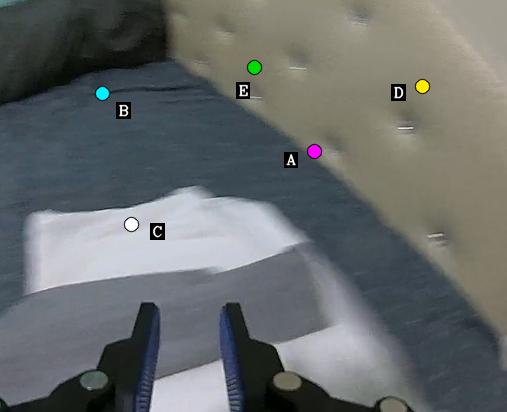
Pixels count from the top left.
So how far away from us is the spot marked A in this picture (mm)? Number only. 516
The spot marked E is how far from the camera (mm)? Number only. 562
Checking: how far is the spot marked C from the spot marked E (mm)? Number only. 373
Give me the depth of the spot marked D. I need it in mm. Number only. 329
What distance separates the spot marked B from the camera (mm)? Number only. 690
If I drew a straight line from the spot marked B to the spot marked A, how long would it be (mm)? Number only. 478
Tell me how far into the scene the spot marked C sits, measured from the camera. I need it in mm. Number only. 311
